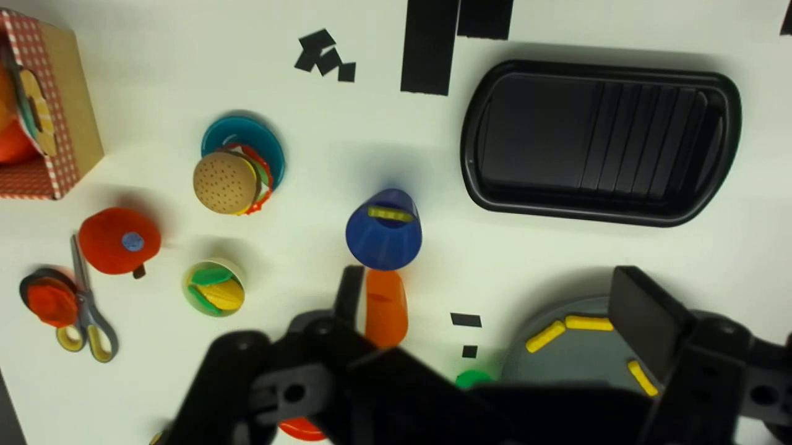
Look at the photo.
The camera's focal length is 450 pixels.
the tray at (539, 136) width, estimated: 152 mm
the tray at (539, 136) span: 260 mm
camera-nearest of the tray at (539, 136) and the grey plate at (566, 362): the tray
the orange cup at (388, 311) depth: 523 mm
